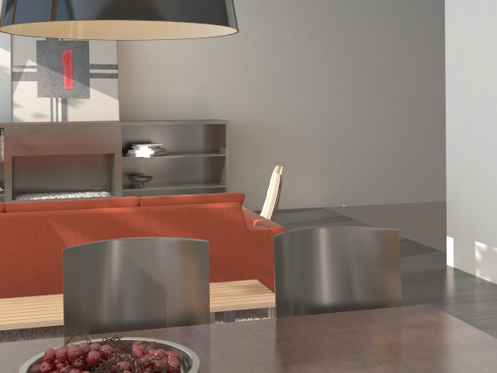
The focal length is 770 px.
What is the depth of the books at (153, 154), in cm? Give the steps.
Edge pixels: (126, 153), (167, 153)
True size ≈ 46.2 cm
Apparent size = 167 − 126 = 41 px
Distance from the camera = focal length × true size / apparent size = 770 × 46.2 / 41 = 867.7 cm
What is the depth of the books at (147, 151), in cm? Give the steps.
Edge pixels: (126, 153), (166, 151)
True size ≈ 45.1 cm
Apparent size = √((166 − 126)² + (153 − 151)²) = 40 px
Distance from the camera = focal length × true size / apparent size = 770 × 45.1 / 40 = 868.2 cm
